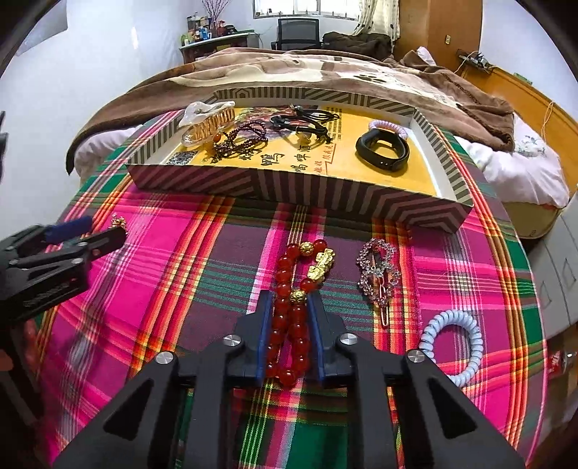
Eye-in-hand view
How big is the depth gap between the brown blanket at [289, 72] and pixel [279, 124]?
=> The additional distance from the camera to the brown blanket at [289, 72], beyond pixel [279, 124], is 39.9cm.
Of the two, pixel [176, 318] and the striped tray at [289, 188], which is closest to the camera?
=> In the depth comparison of pixel [176, 318] and the striped tray at [289, 188], the closer one is pixel [176, 318].
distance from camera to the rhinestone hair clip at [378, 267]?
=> The rhinestone hair clip at [378, 267] has a depth from the camera of 13.4cm.
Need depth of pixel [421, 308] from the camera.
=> The camera sees pixel [421, 308] at a depth of 12.1cm.
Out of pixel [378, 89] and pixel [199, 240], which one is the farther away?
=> Checking pixel [378, 89] against pixel [199, 240], the farther from the camera turns out to be pixel [378, 89].
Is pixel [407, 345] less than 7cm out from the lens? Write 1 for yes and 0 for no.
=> 0
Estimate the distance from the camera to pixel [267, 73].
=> From the lens, pixel [267, 73] is about 64.1cm away.
